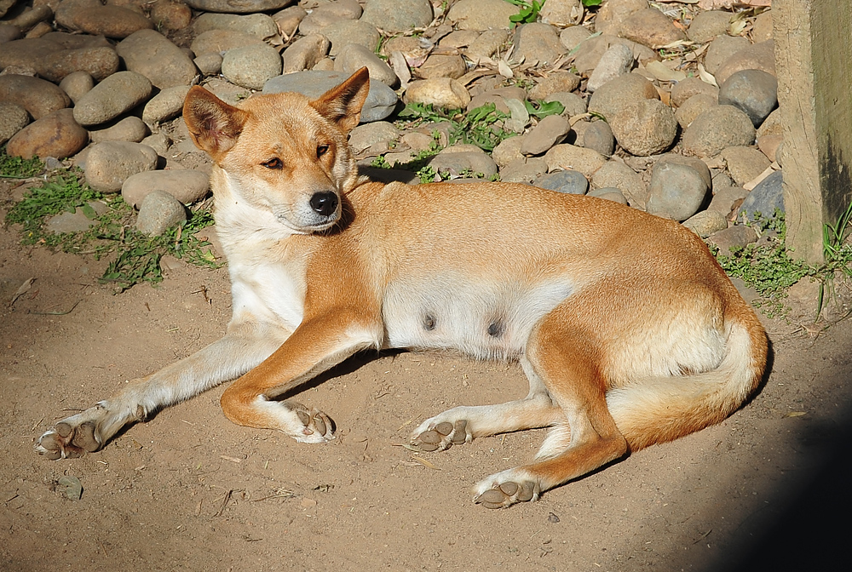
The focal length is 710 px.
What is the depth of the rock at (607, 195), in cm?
573.4
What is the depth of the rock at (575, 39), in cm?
751.4
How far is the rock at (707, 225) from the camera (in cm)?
540.6
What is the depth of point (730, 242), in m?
5.254
